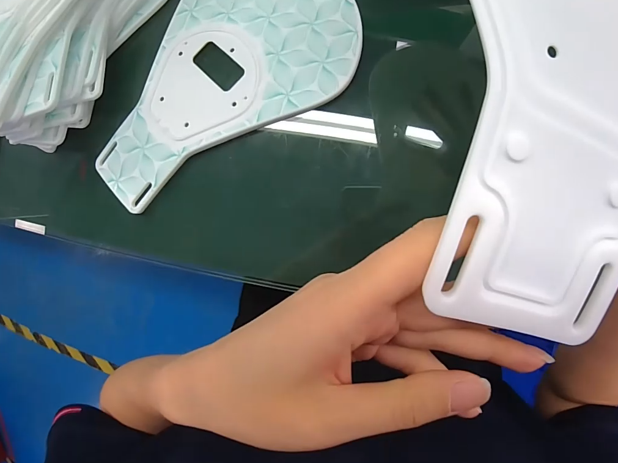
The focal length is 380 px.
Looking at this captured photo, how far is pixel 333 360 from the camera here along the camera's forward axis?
10.9 centimetres

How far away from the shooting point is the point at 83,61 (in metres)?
0.249

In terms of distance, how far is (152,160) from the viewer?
0.291m

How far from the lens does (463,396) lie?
0.105m

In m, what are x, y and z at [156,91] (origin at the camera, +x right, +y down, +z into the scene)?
(-0.131, -0.120, 0.287)

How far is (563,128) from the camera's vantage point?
0.293 ft

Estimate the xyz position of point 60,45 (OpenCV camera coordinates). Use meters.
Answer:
(-0.197, -0.147, 0.220)

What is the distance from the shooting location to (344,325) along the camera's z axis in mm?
108

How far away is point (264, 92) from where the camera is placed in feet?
0.912

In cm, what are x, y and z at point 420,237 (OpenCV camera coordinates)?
(3.4, 0.2, 11.2)

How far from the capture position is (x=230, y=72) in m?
0.280

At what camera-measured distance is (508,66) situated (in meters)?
0.086
